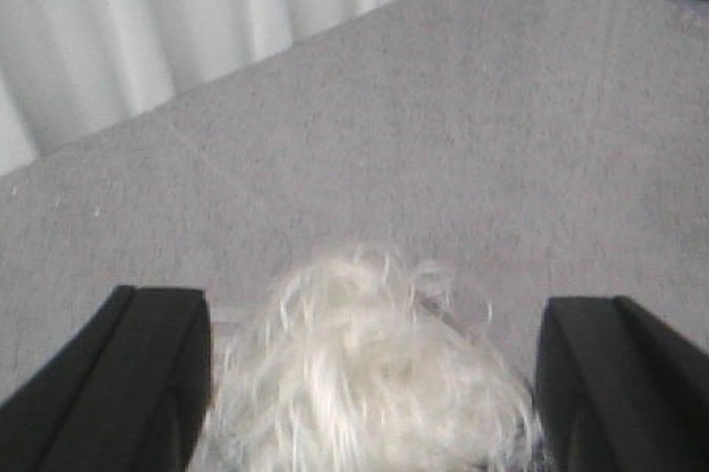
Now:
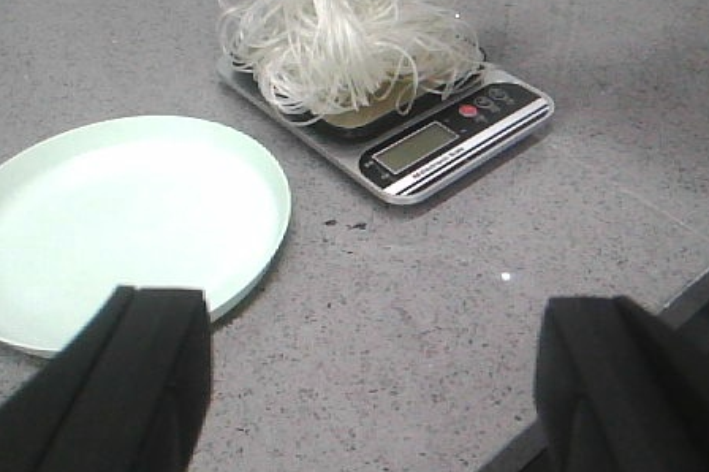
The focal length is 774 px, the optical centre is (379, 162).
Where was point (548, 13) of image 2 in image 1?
[600, 269]
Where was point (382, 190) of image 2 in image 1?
out of view
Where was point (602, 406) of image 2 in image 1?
on the gripper
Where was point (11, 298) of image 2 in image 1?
out of view
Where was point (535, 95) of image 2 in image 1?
hidden
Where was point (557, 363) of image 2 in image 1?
on the gripper
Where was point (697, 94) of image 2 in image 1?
out of view
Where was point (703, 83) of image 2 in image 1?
out of view
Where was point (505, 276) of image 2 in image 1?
out of view
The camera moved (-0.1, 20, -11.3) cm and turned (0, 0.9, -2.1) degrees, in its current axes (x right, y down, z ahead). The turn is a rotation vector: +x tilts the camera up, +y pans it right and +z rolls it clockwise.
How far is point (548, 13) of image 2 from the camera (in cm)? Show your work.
Same point in image 1: (600, 269)
Lens distortion: small
With the camera's turn undone = (600, 269) rotated by (0, -0.9, 2.1) degrees = (583, 276)
Parallax in y = 276 - 13 = 263 px
Pixels from centre = 276 - 162 = 114 px
Depth = (focal length * move down - pixels from centre * move ahead) / parallax = (774 * 20 - 114 * (-11.3)) / 263 = (15480 - (-1288.2)) / 263 = 16768.2 / 263 = 63.8 cm
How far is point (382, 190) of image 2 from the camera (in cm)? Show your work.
Same point in image 1: out of view, so can't triangulate
Depth by eye ~ 43.7 cm
